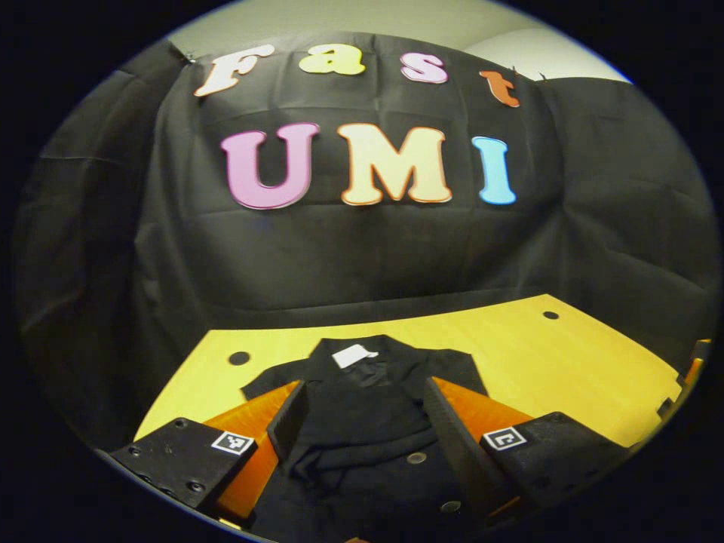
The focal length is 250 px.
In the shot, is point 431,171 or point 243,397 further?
point 431,171

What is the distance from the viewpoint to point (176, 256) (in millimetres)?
621

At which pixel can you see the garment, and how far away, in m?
[363,422], 0.251 m

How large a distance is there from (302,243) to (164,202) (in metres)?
0.523

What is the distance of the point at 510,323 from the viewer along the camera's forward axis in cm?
50.2

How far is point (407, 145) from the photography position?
61.2 centimetres

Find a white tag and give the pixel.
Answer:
(354, 355)

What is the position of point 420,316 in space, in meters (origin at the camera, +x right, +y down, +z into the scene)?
(0.206, 0.179, 0.808)

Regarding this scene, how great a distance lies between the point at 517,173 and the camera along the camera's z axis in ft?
2.036

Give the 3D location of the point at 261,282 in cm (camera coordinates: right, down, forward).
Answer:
(-30.5, 3.7, 67.9)

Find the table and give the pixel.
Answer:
(559,362)

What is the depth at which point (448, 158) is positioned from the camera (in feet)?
2.066

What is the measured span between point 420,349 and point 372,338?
10.0cm

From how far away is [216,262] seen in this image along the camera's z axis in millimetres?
644

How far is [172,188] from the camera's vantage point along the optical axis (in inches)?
22.06

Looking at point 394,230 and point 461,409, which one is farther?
point 394,230

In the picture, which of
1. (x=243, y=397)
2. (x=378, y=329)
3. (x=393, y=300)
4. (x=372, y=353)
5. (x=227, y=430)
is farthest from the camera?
(x=393, y=300)

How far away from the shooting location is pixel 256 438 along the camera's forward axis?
0.223 feet

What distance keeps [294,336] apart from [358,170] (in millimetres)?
522

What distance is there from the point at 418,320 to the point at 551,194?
719 mm
